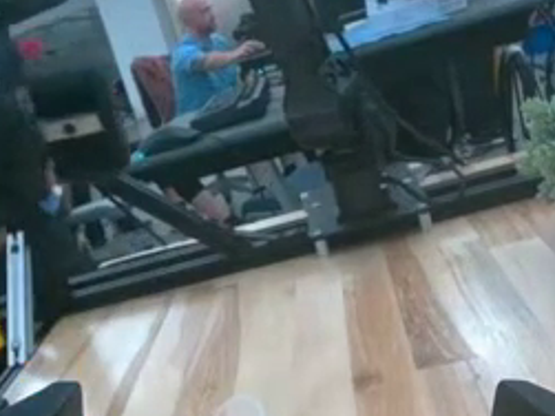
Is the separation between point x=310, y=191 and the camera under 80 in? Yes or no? yes
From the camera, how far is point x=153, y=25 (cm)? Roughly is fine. about 428 cm
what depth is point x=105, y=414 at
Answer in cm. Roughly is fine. about 53 cm
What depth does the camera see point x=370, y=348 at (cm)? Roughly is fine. about 52 cm
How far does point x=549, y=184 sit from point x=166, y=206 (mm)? about 393 mm
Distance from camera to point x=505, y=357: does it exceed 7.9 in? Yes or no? yes
